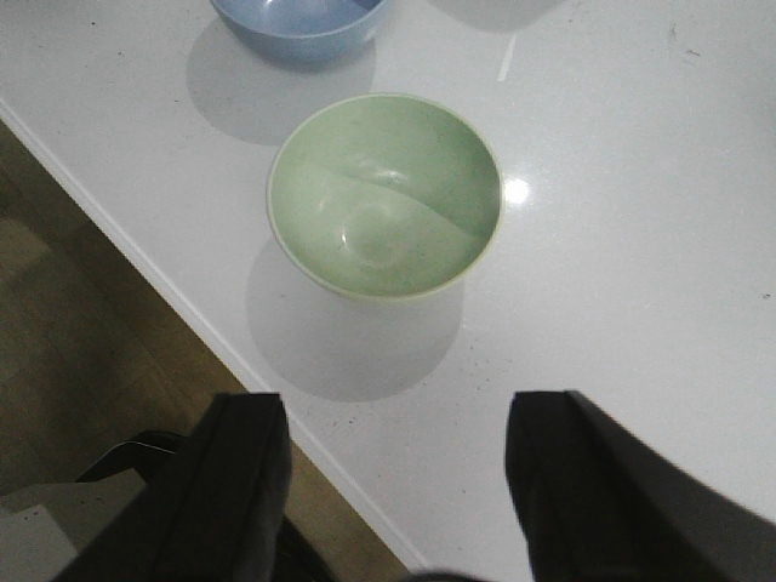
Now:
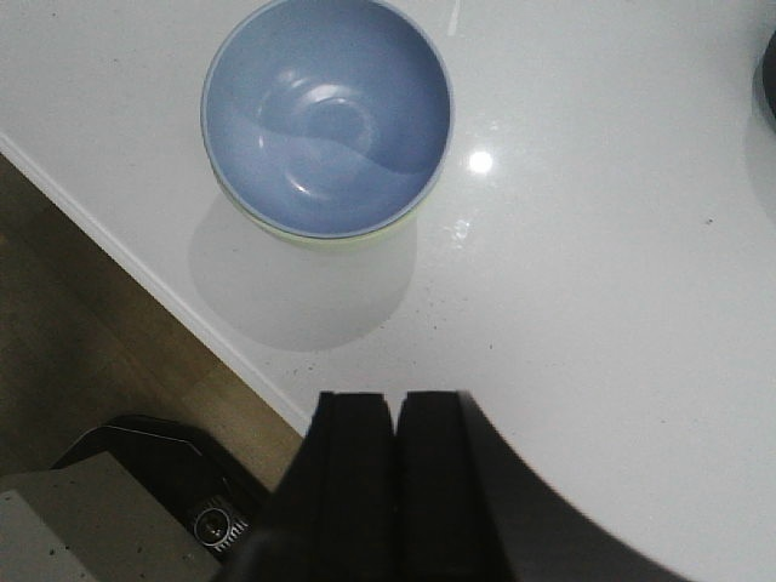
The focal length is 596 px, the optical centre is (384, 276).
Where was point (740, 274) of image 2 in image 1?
out of view
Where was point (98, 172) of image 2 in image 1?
[154, 212]
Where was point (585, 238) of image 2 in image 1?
[634, 304]
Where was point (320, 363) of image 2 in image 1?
[360, 417]
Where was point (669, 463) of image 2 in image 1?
hidden
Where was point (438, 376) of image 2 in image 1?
[479, 439]
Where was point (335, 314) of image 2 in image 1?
[377, 368]
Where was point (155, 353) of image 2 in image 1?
[185, 370]
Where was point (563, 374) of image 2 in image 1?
hidden
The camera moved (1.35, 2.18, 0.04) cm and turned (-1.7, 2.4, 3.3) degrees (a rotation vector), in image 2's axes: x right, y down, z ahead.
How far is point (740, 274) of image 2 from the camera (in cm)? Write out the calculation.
Match in image 1: out of view, so can't triangulate
Depth ≈ 37.7 cm
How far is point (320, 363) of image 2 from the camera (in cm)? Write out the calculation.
Match in image 1: (360, 417)
Lens distortion: small
With the camera's turn undone = (360, 417) rotated by (1.7, -2.4, -3.3) degrees = (343, 401)
Parallax in y = 401 − 363 = 38 px
Pixels from centre = 401 − 276 = 125 px
Depth = (focal length × move down − pixels from centre × move ahead) ÷ parallax = (596 × 2.18 − 125 × 0.04) ÷ 38 = (1299.28 − 5) ÷ 38 = 1294.28 ÷ 38 = 34.1 cm
